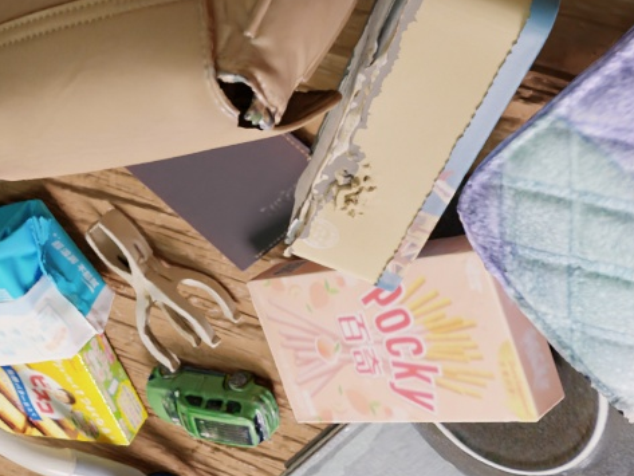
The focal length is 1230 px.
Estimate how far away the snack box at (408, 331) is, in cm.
60.4
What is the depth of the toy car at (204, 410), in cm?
77.1
